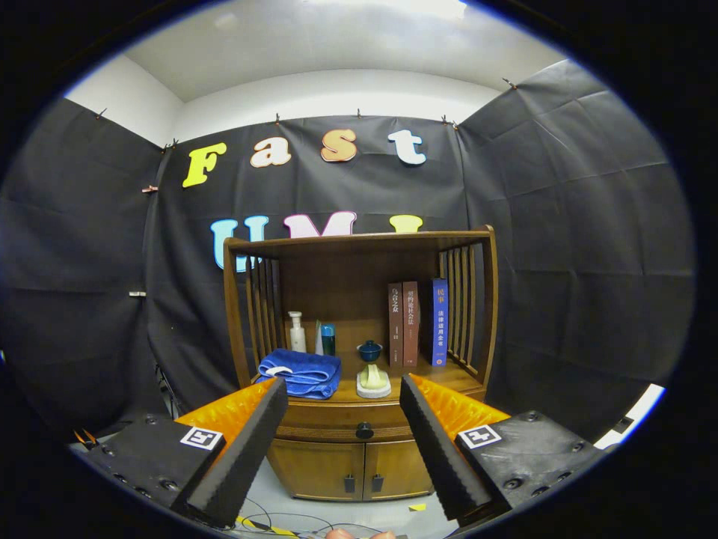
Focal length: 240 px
[INFO] the spot at pixel (269, 203) z distance from camera: 1.11 meters
[INFO] more remote of the spot at pixel (164, 188) and the spot at pixel (535, 212): the spot at pixel (164, 188)
[INFO] the spot at pixel (366, 300) vs the spot at pixel (226, 227) nearer camera: the spot at pixel (366, 300)
[INFO] camera range to the spot at pixel (380, 260): 0.78 meters
